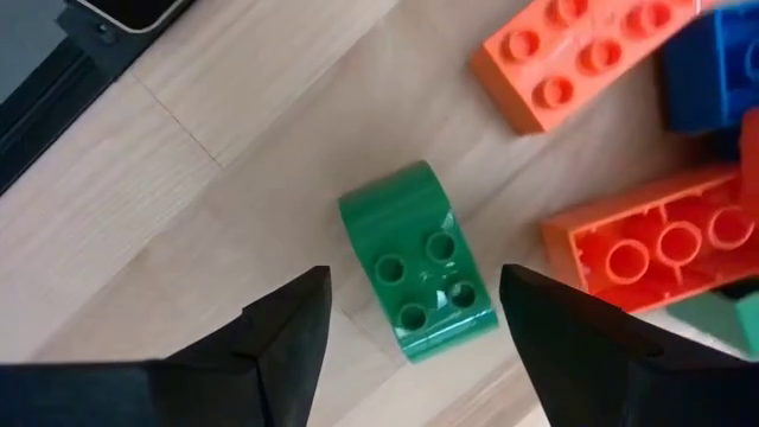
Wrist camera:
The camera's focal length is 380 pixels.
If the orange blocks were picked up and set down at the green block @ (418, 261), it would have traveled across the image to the left.
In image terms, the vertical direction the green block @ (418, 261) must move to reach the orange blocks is up.
